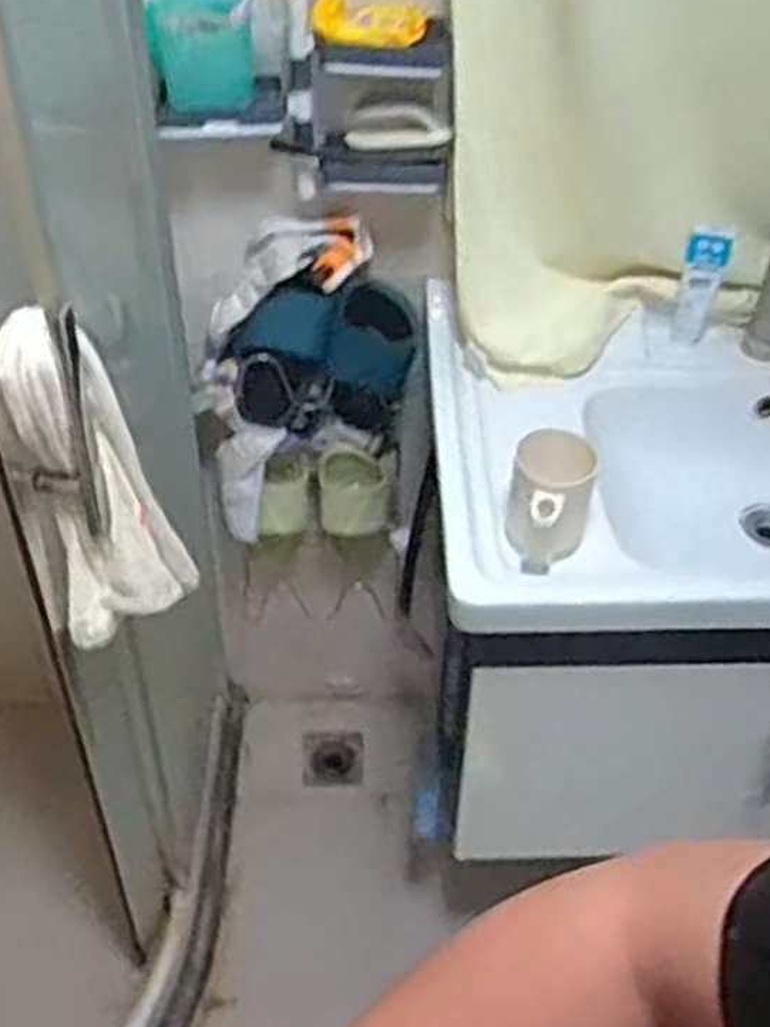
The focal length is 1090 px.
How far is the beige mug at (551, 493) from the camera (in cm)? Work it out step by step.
Opposite edges: (560, 429), (539, 574)
Real span ≈ 13.9 cm
Apparent span = √((560 − 539)² + (574 − 429)²) = 147 px
Depth = focal length × real span / apparent span = 1090 × 13.9 / 147 = 103.1 cm
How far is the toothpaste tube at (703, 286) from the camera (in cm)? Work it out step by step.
Opposite edges: (715, 228), (685, 344)
Real span ≈ 14.1 cm
Apparent span = √((715 − 685)² + (344 − 228)²) = 120 px
Depth = focal length × real span / apparent span = 1090 × 14.1 / 120 = 128.1 cm
